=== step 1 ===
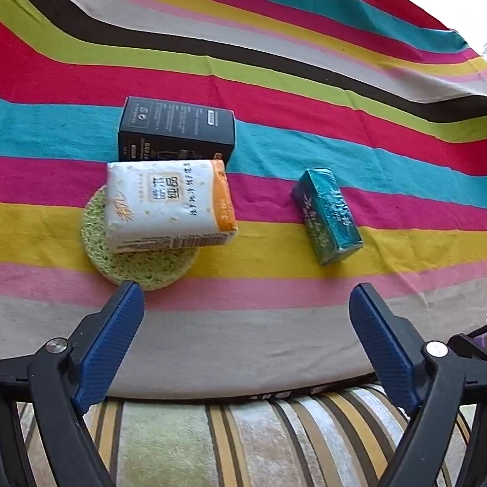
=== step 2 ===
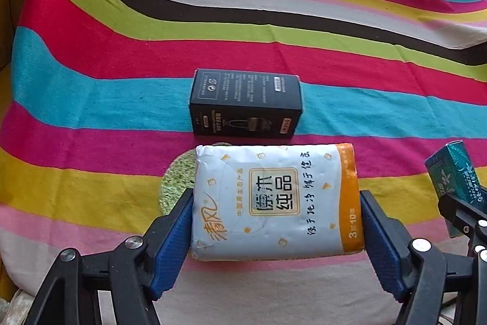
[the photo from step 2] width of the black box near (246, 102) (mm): 52
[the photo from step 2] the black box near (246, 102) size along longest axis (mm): 81
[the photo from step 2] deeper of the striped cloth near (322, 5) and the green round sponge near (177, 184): striped cloth
